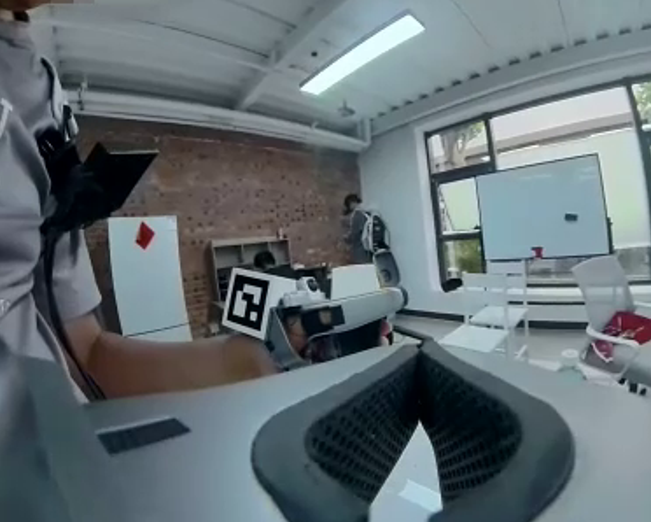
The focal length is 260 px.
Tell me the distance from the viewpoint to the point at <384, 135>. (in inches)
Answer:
About 138.6 inches.
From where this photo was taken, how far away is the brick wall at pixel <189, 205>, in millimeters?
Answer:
Looks like 2713 millimeters.
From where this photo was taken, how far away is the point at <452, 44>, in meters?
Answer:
Somewhere near 1.690 meters.
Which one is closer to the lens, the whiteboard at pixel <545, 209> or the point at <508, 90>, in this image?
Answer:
The whiteboard at pixel <545, 209> is closer.
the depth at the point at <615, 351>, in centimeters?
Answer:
Somewhere near 75.2 centimeters.
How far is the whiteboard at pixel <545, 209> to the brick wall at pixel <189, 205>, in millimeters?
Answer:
3403 millimeters
